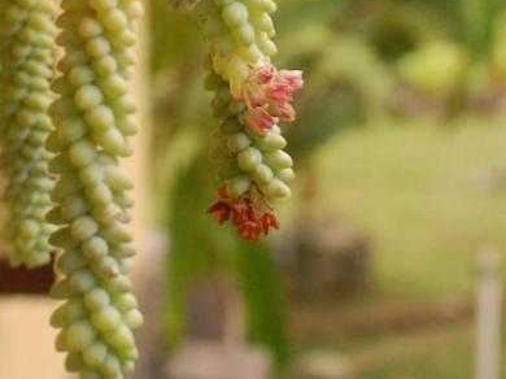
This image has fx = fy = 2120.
Question: How far does the pink flower seen at (245,213) lie from the point of view of this shot (inches)? Roughly is fine.
Answer: 27

Question: Estimate the true distance between pixel (77,61) and pixel (243,201). [inches] Roughly is fine.
Answer: 3

Question: I'm trying to figure out if pixel (21,47) or pixel (243,201) is closer to the camera. Which?
Answer: pixel (243,201)

Question: Which has the larger depth value, pixel (77,61) or pixel (30,40)?
Answer: pixel (30,40)

